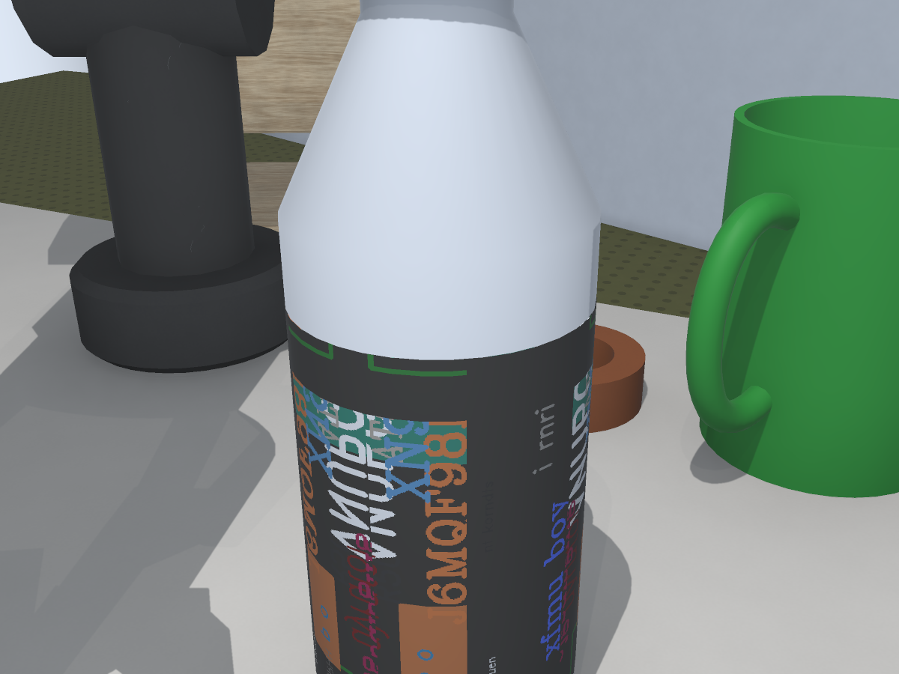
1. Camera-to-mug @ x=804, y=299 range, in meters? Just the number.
0.282
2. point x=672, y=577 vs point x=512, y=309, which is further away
point x=672, y=577
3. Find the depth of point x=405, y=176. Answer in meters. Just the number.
0.153
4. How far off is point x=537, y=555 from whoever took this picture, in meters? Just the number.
0.183
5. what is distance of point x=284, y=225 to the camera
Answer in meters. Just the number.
0.168
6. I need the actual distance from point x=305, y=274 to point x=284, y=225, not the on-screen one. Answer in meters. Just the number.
0.010
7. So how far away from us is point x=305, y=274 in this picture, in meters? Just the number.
0.164
